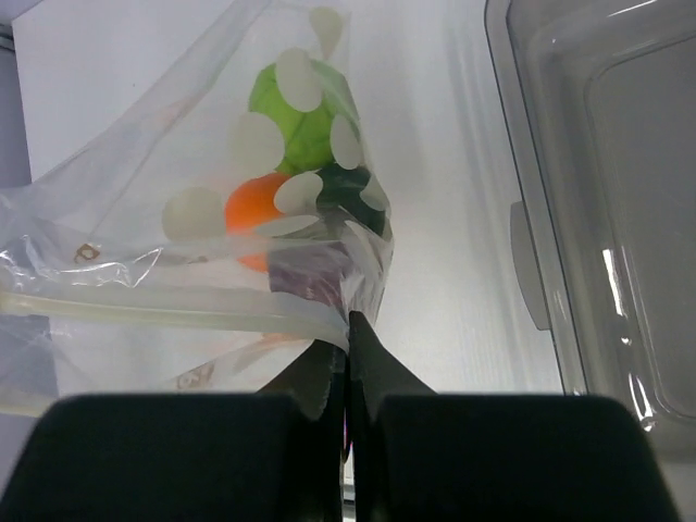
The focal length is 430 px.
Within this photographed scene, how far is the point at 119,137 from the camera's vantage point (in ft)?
1.818

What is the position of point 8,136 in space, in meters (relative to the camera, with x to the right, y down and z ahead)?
(-0.570, -0.214, 0.697)

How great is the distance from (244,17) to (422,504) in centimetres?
56.3

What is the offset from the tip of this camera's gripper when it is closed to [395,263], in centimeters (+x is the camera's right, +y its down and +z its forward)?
(4.5, -2.1, 27.7)

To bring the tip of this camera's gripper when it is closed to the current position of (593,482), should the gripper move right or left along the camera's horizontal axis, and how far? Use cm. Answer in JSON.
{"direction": "right", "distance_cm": 1.9}

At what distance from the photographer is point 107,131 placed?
58.6 centimetres

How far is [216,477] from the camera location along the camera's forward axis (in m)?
0.030

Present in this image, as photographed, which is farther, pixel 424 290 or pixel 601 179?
pixel 424 290

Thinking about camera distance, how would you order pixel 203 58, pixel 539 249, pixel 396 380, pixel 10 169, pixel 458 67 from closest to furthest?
pixel 396 380
pixel 539 249
pixel 458 67
pixel 203 58
pixel 10 169

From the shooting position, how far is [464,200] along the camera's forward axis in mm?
394

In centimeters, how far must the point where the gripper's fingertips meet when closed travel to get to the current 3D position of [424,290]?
27.5

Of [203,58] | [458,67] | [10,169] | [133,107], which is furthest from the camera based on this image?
[10,169]

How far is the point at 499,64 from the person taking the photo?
0.295 metres

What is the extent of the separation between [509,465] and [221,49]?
0.567 metres

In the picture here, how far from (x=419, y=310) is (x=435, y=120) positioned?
18.3 centimetres

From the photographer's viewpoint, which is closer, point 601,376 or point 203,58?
point 601,376

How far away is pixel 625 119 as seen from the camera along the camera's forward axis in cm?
33.6

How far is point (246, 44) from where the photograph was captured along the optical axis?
487mm

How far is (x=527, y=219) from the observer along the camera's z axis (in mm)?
288

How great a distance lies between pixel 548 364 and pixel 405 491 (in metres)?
0.384

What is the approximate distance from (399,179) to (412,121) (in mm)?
57

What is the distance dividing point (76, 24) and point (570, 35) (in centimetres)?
66.7

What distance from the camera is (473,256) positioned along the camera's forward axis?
1.288 feet

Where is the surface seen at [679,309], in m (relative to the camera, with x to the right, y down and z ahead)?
(0.254, 0.034, 0.326)

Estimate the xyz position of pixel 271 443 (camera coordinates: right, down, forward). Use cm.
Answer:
(-0.6, 1.4, 3.2)

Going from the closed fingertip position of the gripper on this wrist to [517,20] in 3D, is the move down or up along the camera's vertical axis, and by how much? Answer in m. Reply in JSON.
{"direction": "up", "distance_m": 0.199}

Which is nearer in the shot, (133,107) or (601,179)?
(601,179)
